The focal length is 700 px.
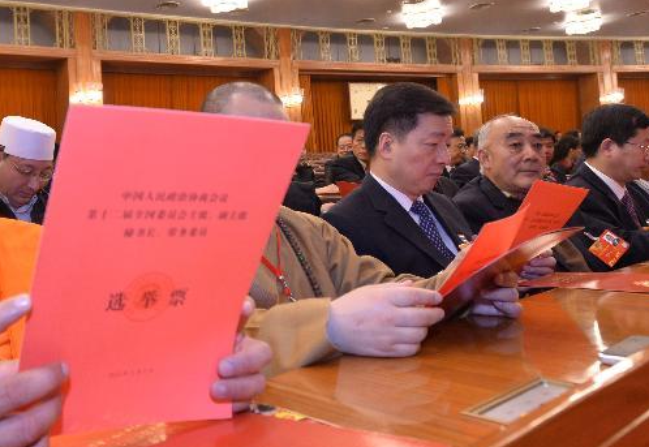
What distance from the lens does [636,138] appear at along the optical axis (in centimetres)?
298

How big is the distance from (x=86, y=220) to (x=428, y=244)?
182 centimetres

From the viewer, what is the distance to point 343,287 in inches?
67.1

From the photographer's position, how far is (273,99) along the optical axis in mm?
1615

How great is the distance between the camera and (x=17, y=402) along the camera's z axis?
517 mm

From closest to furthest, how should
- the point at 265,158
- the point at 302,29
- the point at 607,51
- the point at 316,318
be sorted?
1. the point at 265,158
2. the point at 316,318
3. the point at 302,29
4. the point at 607,51

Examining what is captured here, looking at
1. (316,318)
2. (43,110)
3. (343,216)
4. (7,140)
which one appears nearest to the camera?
(316,318)

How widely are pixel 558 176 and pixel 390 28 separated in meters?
6.77

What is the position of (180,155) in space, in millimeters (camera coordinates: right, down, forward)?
(-108, -51, 513)

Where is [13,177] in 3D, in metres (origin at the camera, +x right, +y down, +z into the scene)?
(-1.43, -0.21, 3.06)

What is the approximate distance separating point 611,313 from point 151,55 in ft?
30.5

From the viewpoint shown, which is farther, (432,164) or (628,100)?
(628,100)

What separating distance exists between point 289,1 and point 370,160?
25.2ft

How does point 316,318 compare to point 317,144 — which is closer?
point 316,318

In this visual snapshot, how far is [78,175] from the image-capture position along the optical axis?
463 mm

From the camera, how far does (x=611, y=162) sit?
3.04 metres

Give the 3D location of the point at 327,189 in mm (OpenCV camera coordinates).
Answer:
(14, -293, 5999)

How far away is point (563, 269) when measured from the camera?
7.94 ft

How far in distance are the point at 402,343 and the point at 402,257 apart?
1259mm

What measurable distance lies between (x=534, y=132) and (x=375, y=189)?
2.70 feet

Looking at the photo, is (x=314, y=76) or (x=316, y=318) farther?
(x=314, y=76)

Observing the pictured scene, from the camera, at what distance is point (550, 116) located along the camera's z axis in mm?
14574

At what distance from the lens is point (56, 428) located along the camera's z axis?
574 millimetres
